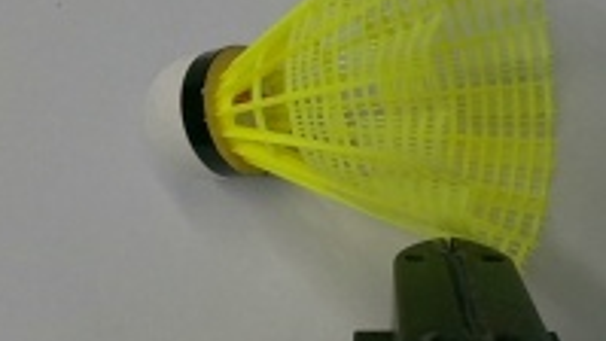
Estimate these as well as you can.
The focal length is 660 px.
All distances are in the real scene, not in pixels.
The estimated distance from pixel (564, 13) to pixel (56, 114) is 12.3 cm.
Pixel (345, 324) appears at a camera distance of 12.7 cm.
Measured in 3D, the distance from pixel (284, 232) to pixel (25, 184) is 6.8 cm.
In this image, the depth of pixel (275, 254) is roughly 13.8 cm.
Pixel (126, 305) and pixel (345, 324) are 4.8 cm apart.
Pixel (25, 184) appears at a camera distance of 16.5 cm.
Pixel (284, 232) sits 13.9 cm from the camera.
